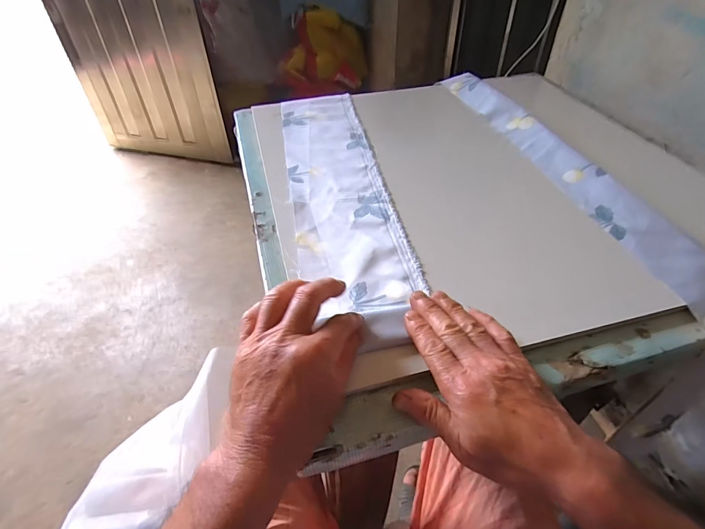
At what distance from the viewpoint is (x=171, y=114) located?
5.550ft

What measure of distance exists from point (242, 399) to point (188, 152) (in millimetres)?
1730

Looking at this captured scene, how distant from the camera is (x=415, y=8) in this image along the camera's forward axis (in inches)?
63.24

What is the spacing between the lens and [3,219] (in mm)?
1550

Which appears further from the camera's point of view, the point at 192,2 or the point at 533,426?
the point at 192,2

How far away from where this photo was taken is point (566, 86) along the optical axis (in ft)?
2.946

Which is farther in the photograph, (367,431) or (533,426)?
(367,431)

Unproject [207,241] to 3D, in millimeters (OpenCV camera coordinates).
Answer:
(-532, -83, 1451)

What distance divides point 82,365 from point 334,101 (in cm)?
94.4

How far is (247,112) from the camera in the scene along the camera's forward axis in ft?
2.383

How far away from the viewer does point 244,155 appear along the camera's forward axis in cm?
62.1

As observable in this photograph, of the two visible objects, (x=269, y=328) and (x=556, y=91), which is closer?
(x=269, y=328)

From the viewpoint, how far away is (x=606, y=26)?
0.792m

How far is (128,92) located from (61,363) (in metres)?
1.157

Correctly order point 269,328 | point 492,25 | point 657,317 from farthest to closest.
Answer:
point 492,25 → point 657,317 → point 269,328

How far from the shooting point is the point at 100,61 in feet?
5.234

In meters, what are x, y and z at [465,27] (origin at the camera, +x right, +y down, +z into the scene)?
(0.471, -0.989, 1.657)

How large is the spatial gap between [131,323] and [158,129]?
99.3 cm

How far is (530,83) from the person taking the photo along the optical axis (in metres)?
0.854

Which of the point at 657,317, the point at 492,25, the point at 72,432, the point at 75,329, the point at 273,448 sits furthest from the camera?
the point at 492,25

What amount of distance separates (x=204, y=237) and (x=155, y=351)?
1.652 feet

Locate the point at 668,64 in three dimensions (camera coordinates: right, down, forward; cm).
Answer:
(55.4, -35.1, 69.7)

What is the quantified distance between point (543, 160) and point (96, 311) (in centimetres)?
123.6
